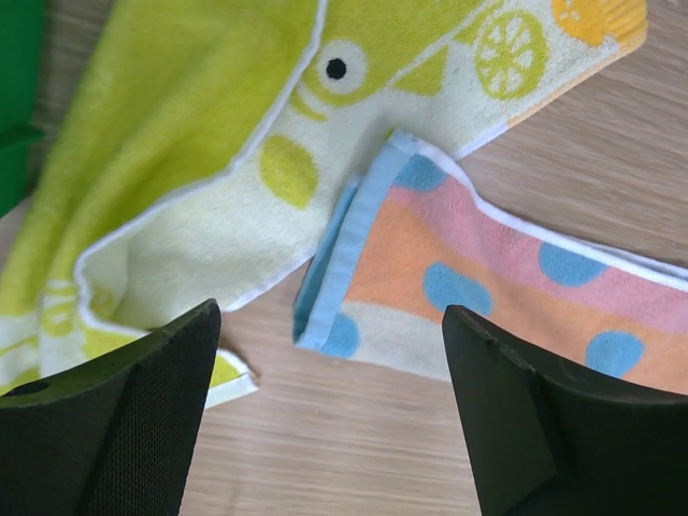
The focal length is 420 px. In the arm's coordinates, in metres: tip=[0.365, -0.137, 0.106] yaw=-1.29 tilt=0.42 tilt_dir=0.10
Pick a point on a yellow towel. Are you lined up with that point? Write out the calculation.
Yellow towel: at (163, 145)
Going straight down, the gripper lands at: (323, 220)
Offset right in the image ≈ -0.074 m
Offset up in the image ≈ 0.044 m
Image right, in the arm's axes = (cos(yaw), sin(yaw)) = (cos(-1.29), sin(-1.29)) = (0.277, -0.961)
Image up, in the arm's axes = (-sin(yaw), cos(yaw)) = (0.961, 0.277)
Move = offset right × image right + offset up × image up = -0.074 × (0.277, -0.961) + 0.044 × (0.961, 0.277) = (0.022, 0.083) m
New position = tip + move = (0.365, -0.137) + (0.022, 0.083) = (0.387, -0.054) m
Length of the move = √(0.022² + 0.083²) = 0.086 m
Lined up (within 0.02 m)? 0.086 ≥ 0.02, so no
